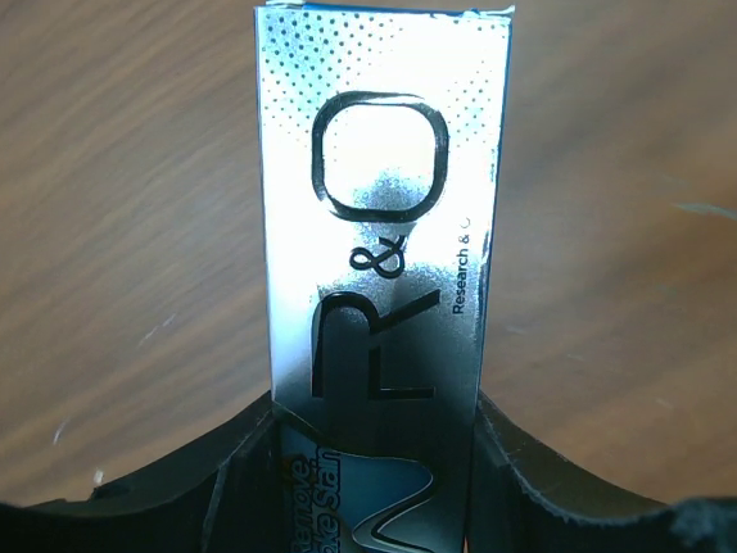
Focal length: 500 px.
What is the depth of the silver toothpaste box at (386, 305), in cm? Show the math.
True size ≈ 4.5 cm
Edge pixels: (268, 305), (485, 305)
Size in the image = 485 - 268 = 217 px
Distance from the camera = focal length * true size / size in the image = 500 * 4.5 / 217 = 10.4 cm
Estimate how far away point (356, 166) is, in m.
0.10
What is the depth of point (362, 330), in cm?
10.5
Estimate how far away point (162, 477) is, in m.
0.07
